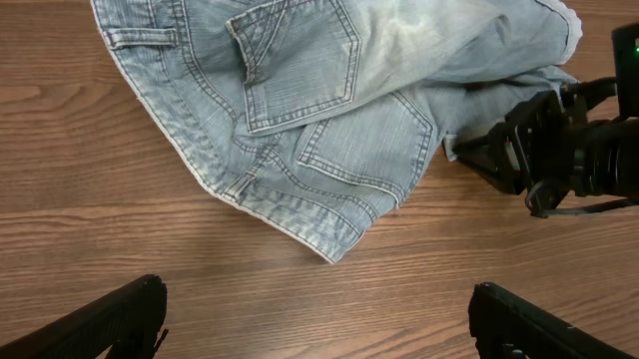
Prompt: Does the TCP fall short of the denim garment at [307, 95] after 500 mm along its heading? Reply YES or NO.
Response: NO

Prompt: The denim garment is to the right of the end effector, true? Reply YES or NO.
Response: NO

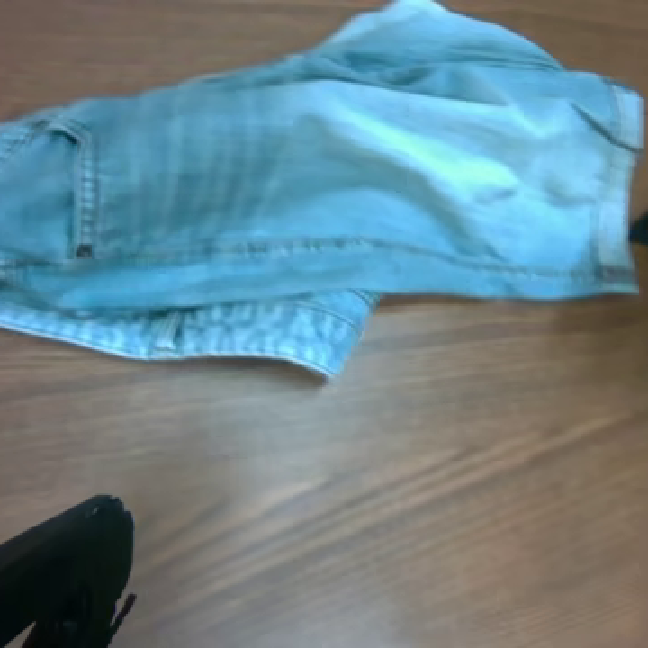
Prompt: Does the TCP fall short of the denim garment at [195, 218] after 200 mm along its heading? Reply YES or NO.
Response: YES

Prompt: The denim garment is to the right of the end effector, true? Reply YES or NO.
Response: NO

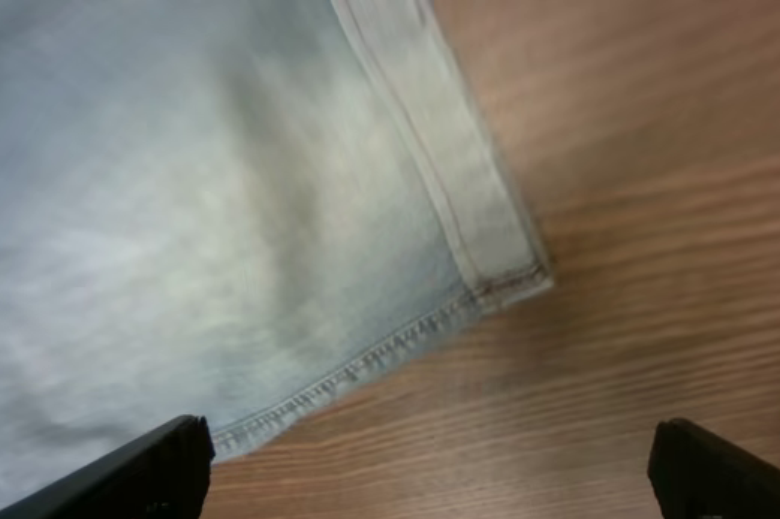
Prompt: Does the TCP fall short of the denim garment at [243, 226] after 60 mm along its heading? Reply YES or NO.
Response: YES

Prompt: The denim garment is to the right of the end effector, true? Reply YES or NO.
Response: NO

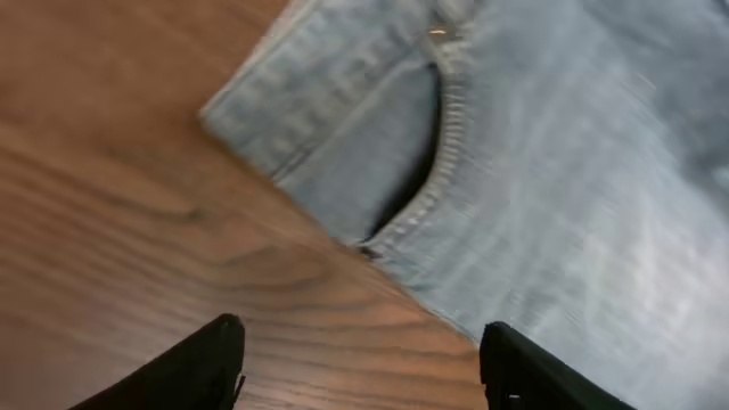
Prompt: Does the TCP fall short of the denim garment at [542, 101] after 60 mm along its heading? Reply YES or NO.
Response: YES

Prompt: The denim garment is to the right of the end effector, true? Reply YES or NO.
Response: YES

